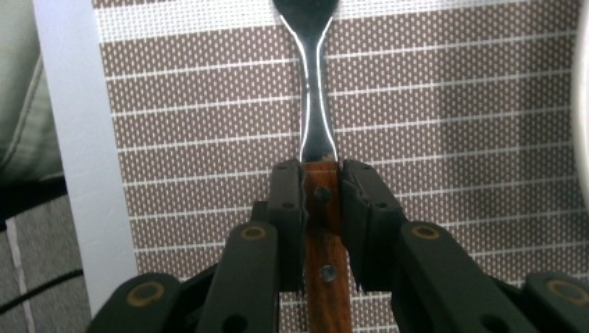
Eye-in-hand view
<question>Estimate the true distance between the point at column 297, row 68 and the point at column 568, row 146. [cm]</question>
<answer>10.2 centimetres.</answer>
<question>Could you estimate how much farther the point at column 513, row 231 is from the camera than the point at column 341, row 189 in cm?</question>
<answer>2.3 centimetres.</answer>
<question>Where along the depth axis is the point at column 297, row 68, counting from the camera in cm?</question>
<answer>10.6 centimetres.</answer>
